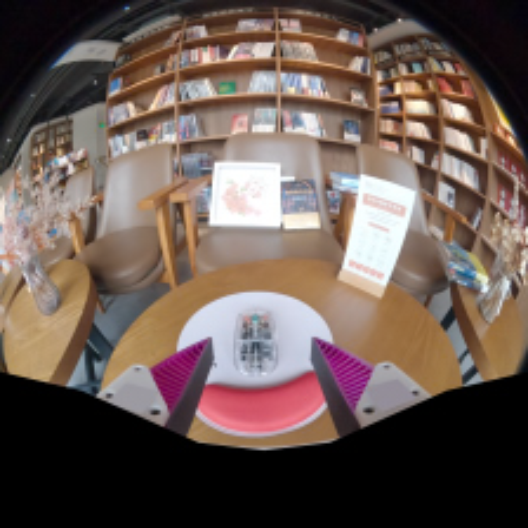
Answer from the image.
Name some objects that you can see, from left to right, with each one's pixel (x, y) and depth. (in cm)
1. brown leather chair: [126, 253]; 69.3 cm
2. book: [239, 121]; 161.0 cm
3. white framed picture: [243, 194]; 85.3 cm
4. brown leather chair: [298, 156]; 86.1 cm
5. book: [298, 199]; 83.8 cm
6. book: [352, 128]; 149.8 cm
7. white menu sign: [383, 208]; 31.0 cm
8. round wooden side table: [397, 328]; 30.2 cm
9. brown leather chair: [420, 269]; 61.0 cm

